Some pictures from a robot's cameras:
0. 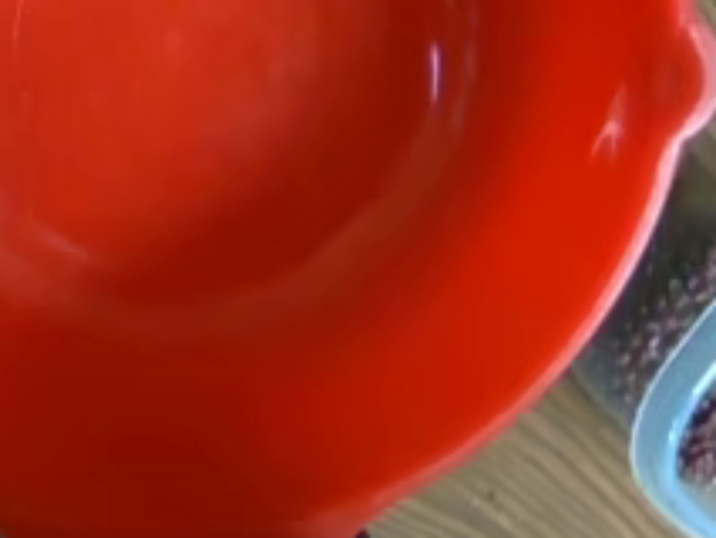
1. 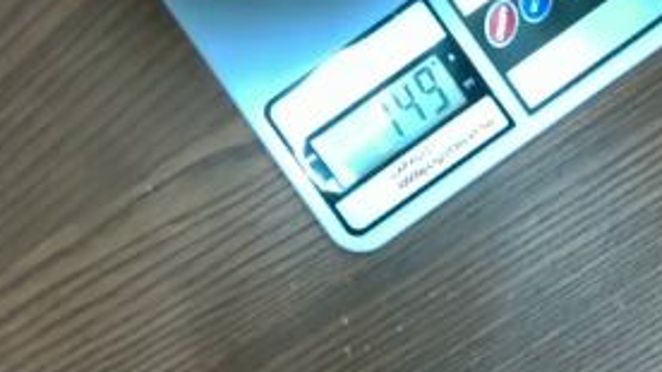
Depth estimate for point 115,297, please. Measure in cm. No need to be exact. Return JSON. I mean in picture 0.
{"result_cm": 9}
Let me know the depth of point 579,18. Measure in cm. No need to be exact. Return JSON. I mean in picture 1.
{"result_cm": 26}
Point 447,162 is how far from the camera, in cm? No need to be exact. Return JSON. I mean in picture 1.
{"result_cm": 27}
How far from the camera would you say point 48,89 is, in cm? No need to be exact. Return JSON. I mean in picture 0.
{"result_cm": 9}
